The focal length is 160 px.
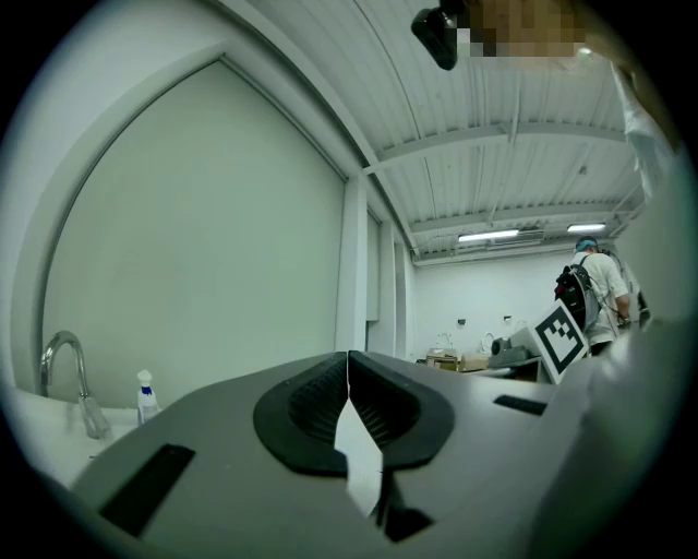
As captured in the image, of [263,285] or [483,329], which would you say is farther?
[483,329]

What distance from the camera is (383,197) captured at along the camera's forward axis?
2070mm

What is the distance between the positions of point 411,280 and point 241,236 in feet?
10.840

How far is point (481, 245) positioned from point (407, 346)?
2.809 meters

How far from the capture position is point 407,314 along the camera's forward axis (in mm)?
2639

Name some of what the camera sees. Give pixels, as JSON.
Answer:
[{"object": "person", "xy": [597, 287]}]

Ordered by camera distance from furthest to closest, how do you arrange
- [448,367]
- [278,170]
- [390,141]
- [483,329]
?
[483,329] > [448,367] > [390,141] > [278,170]

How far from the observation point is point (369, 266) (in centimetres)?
189.9

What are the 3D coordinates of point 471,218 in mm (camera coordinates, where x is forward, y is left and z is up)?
(2311, -2089, 976)

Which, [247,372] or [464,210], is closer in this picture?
[247,372]

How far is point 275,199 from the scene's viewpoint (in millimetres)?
822

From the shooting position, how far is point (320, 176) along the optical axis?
120.7 cm

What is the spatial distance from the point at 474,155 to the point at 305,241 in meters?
2.076

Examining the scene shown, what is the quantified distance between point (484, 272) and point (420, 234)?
6.227ft

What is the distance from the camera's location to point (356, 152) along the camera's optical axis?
1446 millimetres

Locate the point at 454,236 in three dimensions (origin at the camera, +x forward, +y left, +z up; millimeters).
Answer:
(3058, -2233, 846)

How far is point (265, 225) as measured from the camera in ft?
2.501

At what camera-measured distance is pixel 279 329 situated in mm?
777
